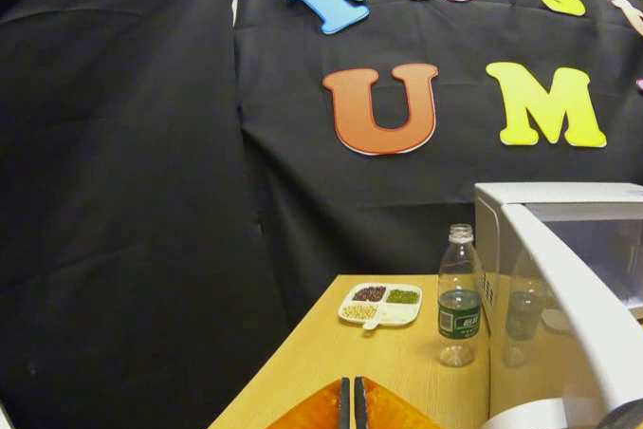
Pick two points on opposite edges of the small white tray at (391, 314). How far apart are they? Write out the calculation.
Physical size ≈ 15.3 cm
Edge pixels: (341, 304), (419, 309)
Size in pixels = √((419 − 341)² + (309 − 304)²) = 78 px
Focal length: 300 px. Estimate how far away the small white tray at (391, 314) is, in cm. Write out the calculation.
Distance from the camera = focal length × physical size ÷ size in pixels = 300 × 15.3 ÷ 78 = 58.8 cm
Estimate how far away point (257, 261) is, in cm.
77.9
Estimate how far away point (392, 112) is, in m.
0.708
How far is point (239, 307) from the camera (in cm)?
74.4
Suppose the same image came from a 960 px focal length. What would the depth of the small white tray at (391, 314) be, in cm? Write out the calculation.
Distance from the camera = focal length × physical size ÷ size in pixels = 960 × 15.3 ÷ 78 = 188.3 cm
